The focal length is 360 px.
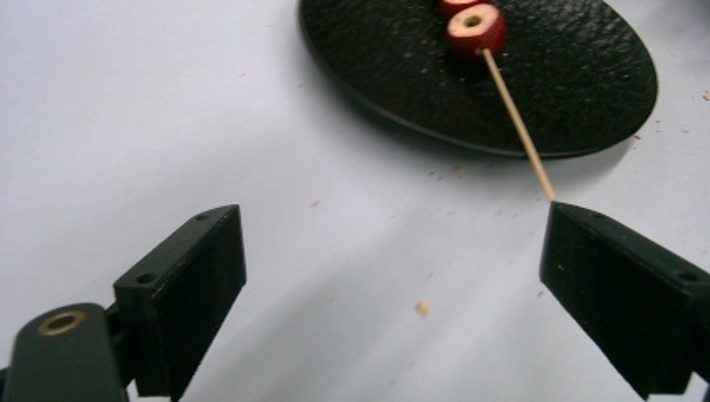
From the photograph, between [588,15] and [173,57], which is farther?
[588,15]

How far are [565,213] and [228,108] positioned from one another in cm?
16.0

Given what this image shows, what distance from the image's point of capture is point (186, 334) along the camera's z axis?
69 millimetres

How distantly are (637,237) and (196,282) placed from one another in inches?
3.62

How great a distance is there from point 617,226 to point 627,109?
143 mm

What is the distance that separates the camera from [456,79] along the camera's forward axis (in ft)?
0.66

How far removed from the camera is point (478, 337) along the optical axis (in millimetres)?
134

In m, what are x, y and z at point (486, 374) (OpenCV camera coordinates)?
(0.046, 0.061, 0.128)

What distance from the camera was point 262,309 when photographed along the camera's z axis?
0.13m

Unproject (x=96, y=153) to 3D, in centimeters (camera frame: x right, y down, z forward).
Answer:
(-11.7, -2.2, 16.3)

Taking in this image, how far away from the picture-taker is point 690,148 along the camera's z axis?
20.4cm

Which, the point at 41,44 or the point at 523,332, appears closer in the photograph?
the point at 523,332

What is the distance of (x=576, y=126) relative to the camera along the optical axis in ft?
0.59

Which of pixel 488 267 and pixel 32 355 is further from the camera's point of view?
pixel 488 267

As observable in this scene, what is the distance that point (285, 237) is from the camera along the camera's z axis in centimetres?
14.9

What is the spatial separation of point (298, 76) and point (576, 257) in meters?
0.17

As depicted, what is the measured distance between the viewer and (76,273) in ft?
0.43
